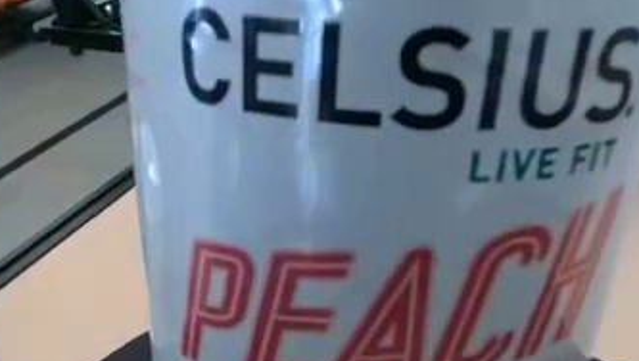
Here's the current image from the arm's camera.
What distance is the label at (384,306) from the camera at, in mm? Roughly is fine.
57

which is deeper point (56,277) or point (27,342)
point (56,277)

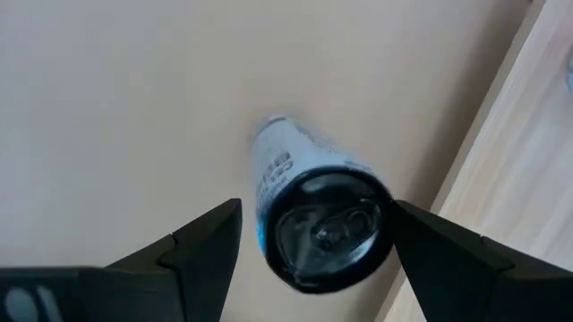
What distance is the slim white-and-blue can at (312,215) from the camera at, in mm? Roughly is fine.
98

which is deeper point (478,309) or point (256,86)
point (256,86)

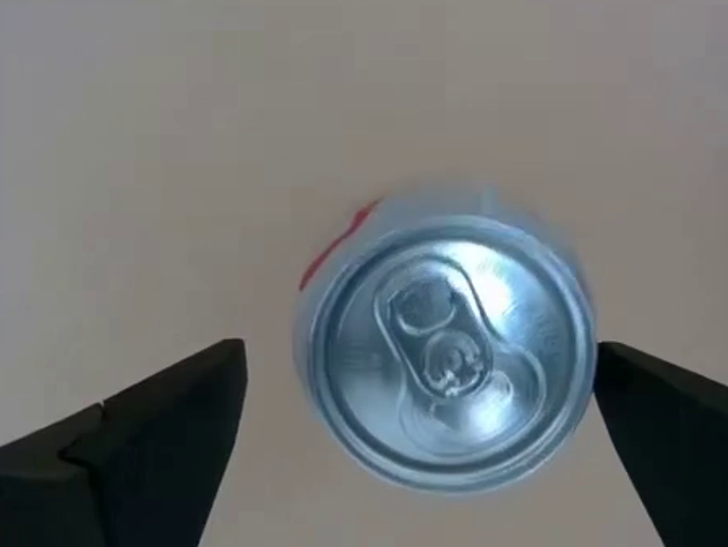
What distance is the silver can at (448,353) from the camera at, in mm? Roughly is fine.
98

